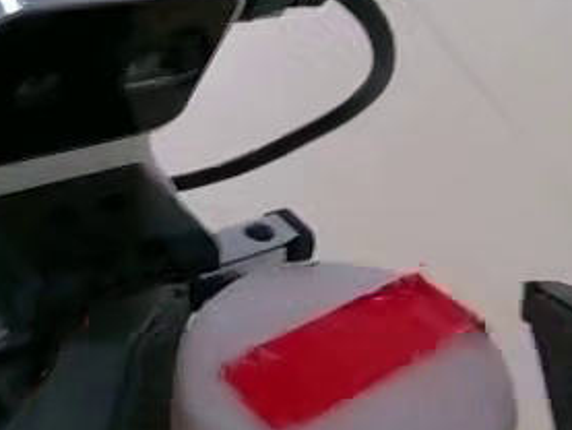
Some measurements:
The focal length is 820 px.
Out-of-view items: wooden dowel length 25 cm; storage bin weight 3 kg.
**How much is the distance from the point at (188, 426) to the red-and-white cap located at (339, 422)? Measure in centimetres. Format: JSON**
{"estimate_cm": 1.6}

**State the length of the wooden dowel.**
25 cm

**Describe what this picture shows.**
A close-up shows dark gripper parts and a curved black cable beside a round whitish object with a red strip across its top, against a plain pale surface.

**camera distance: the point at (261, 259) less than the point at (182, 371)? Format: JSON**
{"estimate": false}

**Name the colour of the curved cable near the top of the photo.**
The cable is black.

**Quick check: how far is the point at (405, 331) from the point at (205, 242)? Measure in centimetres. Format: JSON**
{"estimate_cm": 6.7}

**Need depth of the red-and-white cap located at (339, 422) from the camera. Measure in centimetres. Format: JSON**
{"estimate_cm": 8.6}

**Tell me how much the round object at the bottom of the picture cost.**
I can't tell what it cost from a photo.

